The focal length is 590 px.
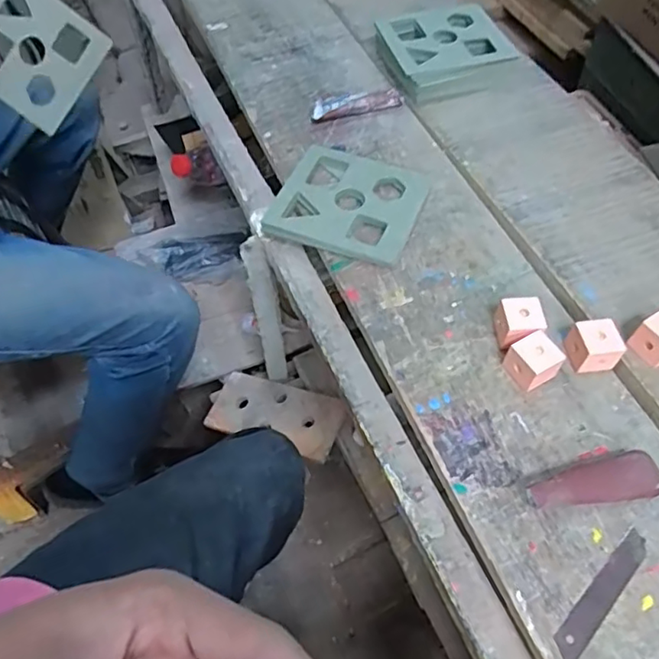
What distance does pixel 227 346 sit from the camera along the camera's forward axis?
2.993 ft

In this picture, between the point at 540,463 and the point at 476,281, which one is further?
the point at 476,281

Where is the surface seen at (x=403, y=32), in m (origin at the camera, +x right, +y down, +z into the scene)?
(0.090, -0.362, 0.720)

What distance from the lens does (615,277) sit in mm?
546

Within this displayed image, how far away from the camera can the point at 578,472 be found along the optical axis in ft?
1.362

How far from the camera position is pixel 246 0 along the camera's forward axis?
0.834 meters

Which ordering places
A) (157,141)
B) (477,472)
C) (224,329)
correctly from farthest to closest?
(157,141)
(224,329)
(477,472)

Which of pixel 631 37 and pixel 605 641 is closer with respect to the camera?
pixel 605 641

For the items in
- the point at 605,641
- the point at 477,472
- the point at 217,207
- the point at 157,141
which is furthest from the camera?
the point at 157,141

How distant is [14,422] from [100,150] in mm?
603

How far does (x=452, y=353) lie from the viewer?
1.647 ft

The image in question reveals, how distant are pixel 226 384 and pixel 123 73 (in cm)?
119.6

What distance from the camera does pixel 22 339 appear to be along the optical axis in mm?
637

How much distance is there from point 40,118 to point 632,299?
63.6 centimetres

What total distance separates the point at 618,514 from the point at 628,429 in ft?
0.233

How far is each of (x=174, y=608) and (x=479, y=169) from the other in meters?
0.553

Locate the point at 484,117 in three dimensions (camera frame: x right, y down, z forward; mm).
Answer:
(176, -241, 672)

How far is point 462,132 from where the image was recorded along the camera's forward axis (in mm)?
657

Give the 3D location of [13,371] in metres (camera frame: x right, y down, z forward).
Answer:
(-0.654, 0.086, 1.222)

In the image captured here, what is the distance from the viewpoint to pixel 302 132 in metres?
0.669

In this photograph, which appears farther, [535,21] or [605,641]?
[535,21]

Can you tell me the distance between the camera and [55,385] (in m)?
1.253

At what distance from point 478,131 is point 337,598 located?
76.2cm
